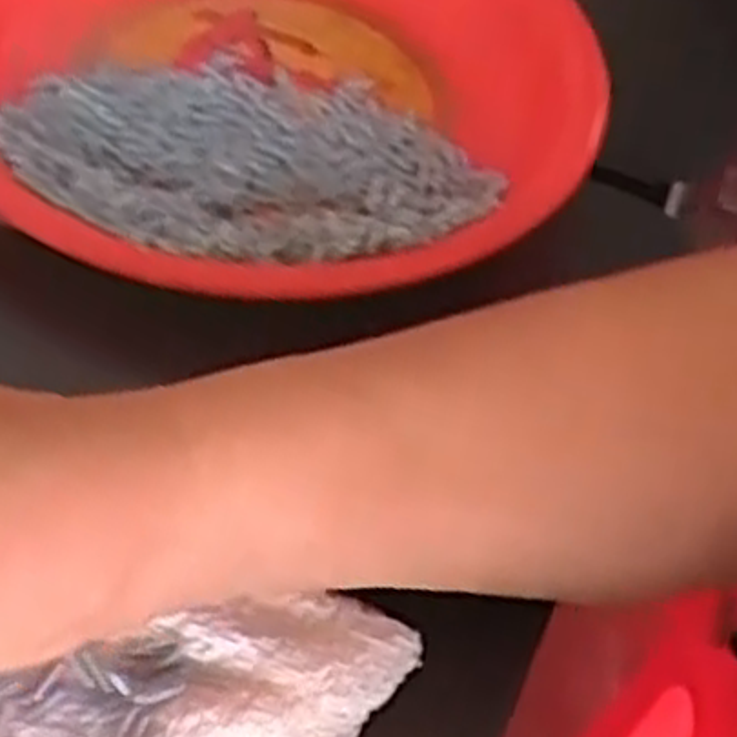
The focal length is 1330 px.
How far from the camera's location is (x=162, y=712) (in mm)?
278

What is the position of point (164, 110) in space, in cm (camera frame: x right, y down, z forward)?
(-6.9, -8.7, 45.5)

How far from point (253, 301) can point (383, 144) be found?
0.097 metres

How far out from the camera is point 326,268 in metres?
0.396

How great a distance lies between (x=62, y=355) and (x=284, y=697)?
6.38 inches

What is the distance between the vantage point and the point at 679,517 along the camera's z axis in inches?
12.66

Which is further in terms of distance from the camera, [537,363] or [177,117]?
[177,117]

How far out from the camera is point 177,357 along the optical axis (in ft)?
1.321

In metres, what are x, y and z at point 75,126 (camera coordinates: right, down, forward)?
(-0.097, -0.079, 0.439)

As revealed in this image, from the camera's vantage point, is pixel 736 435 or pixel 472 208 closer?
pixel 736 435

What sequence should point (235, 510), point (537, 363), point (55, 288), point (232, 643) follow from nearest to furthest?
point (235, 510), point (232, 643), point (537, 363), point (55, 288)

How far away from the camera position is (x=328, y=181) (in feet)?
1.463

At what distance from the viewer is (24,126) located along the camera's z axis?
0.431 metres

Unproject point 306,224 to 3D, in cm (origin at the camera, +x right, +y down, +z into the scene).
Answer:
(-1.9, -4.4, 41.2)

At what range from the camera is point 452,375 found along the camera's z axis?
31.6 cm

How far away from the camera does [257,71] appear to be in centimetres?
47.9

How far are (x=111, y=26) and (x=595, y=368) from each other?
246mm

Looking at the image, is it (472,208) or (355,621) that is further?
(472,208)

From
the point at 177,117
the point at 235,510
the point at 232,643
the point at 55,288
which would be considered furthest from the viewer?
the point at 177,117

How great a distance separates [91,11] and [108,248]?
0.136 meters

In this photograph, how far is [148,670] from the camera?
0.291 metres

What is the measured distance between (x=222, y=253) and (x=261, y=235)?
0.016m

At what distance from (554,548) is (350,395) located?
6.3 centimetres
